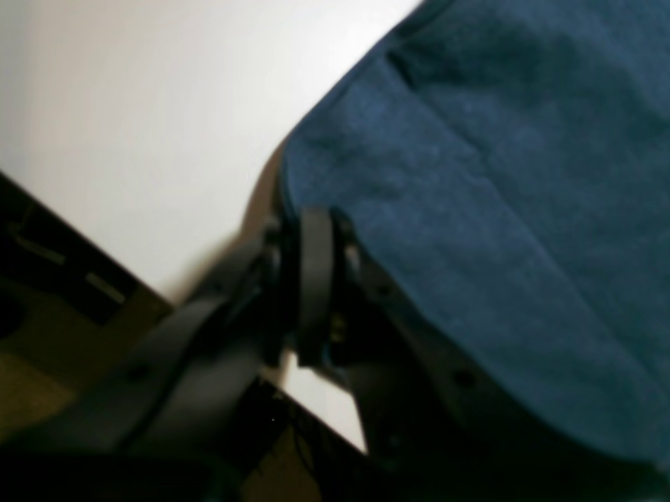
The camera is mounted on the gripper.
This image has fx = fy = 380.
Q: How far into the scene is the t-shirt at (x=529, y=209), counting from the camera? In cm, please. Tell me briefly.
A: 15.9 cm.
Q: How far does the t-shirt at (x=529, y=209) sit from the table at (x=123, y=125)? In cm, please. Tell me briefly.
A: Approximately 15.1 cm.
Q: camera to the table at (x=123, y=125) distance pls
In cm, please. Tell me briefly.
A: Around 11.2 cm.
